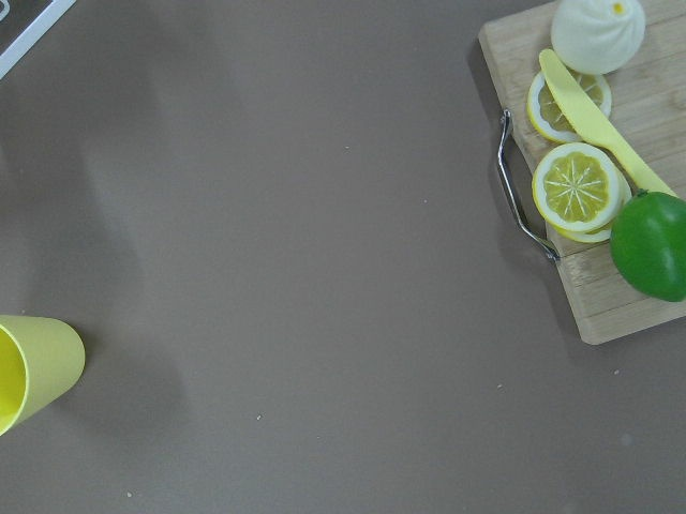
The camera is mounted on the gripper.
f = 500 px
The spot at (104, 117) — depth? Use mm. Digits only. 370
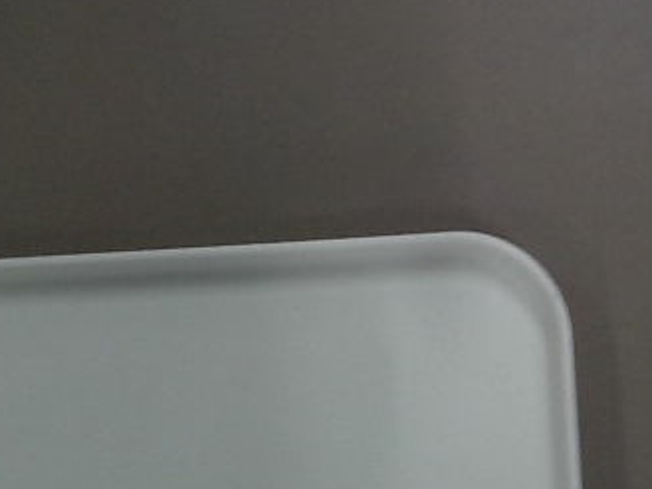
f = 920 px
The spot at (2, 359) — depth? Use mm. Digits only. 306
